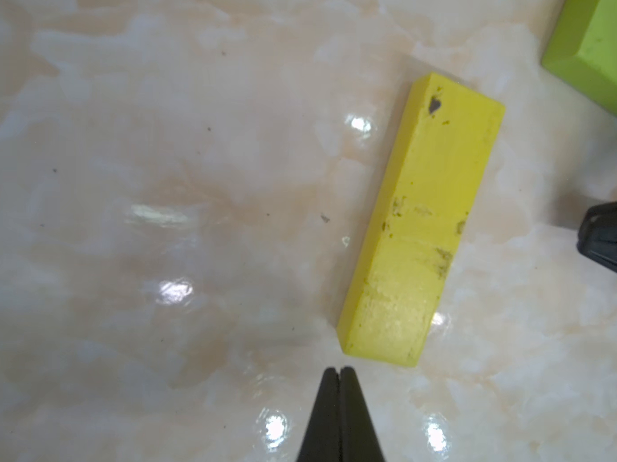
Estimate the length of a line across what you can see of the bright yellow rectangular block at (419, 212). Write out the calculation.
Physical size ≈ 8.6 cm
Edge pixels: (371, 358), (462, 86)
Size in the image = sqrt((462 - 371)^2 + (358 - 86)^2) = 287 px
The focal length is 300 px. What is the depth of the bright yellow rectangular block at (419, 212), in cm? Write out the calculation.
Distance from the camera = focal length * physical size / size in the image = 300 * 8.6 / 287 = 9.0 cm
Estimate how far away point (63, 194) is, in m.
0.086
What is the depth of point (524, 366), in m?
0.138
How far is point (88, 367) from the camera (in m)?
0.097
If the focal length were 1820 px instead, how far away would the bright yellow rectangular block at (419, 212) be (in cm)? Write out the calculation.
Distance from the camera = focal length * physical size / size in the image = 1820 * 8.6 / 287 = 54.5 cm
